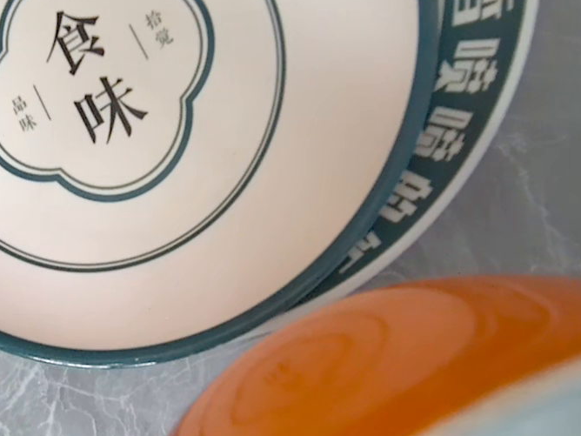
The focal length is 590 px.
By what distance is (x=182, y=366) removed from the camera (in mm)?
198

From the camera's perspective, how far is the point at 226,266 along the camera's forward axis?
0.547ft

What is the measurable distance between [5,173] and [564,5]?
18.5cm

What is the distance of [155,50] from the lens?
0.595 ft

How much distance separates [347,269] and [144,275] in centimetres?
5.5

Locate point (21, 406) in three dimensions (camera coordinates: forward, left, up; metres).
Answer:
(0.190, 0.095, -0.064)

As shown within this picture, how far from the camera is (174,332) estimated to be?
158mm

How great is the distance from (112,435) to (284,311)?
0.268 ft

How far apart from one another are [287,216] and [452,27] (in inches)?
2.58

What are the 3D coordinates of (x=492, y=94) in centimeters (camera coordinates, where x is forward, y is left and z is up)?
(17.4, -4.7, 2.8)

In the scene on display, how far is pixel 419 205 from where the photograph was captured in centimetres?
17.0

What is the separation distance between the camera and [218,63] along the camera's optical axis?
183mm

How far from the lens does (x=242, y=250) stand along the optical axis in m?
0.17

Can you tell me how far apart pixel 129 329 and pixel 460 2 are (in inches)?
4.86

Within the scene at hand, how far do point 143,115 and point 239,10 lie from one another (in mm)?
41

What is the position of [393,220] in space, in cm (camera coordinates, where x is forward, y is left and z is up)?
(17.0, -2.4, -0.1)

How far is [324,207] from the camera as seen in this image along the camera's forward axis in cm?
16.9

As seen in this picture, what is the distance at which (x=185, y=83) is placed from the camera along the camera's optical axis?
0.18 meters
